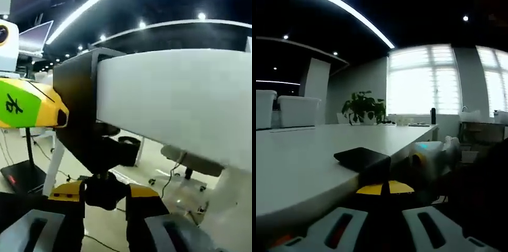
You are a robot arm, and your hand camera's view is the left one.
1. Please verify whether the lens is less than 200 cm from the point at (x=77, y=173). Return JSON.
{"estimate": true}
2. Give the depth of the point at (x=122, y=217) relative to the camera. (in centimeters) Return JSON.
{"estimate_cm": 70.5}
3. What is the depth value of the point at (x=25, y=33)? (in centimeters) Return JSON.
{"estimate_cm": 48.4}
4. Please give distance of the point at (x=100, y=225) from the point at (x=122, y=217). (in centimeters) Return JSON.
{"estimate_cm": 16.0}
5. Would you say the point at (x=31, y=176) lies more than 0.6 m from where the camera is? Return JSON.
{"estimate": true}
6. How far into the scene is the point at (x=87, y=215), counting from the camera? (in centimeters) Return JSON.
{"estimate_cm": 66.2}
